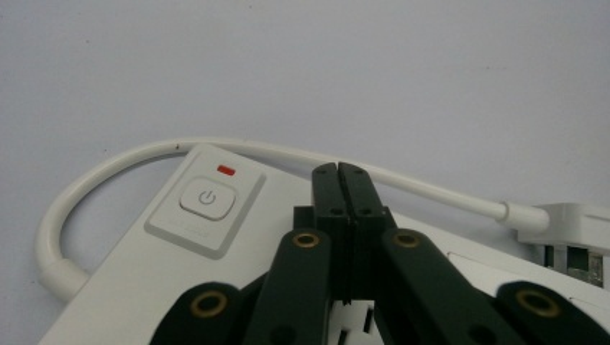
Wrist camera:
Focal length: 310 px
(1) i need the depth for the power button located at x=207, y=199
In cm, please.
Solution: 11.0
(2) i need the depth for pixel x=287, y=75
In cm, please.
Solution: 20.1
(3) i need the depth for pixel x=446, y=242
In cm, please.
Solution: 11.6
(4) i need the depth for pixel x=468, y=292
In cm, please.
Solution: 5.5
(5) i need the depth for pixel x=346, y=312
In cm, please.
Solution: 8.2
(6) i need the depth for pixel x=203, y=252
In cm, please.
Solution: 10.1
